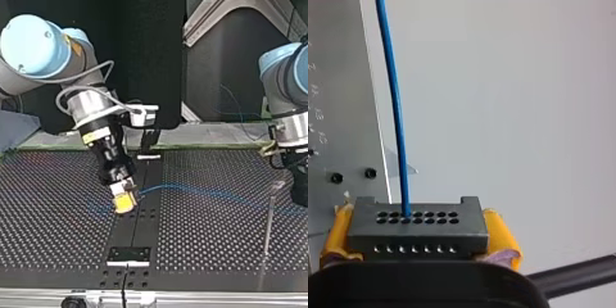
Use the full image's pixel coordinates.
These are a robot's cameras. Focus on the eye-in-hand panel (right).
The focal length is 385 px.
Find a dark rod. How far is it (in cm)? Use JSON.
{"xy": [615, 263], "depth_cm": 43.9}
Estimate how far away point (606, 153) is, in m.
0.43
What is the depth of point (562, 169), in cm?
42.1
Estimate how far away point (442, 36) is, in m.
0.36
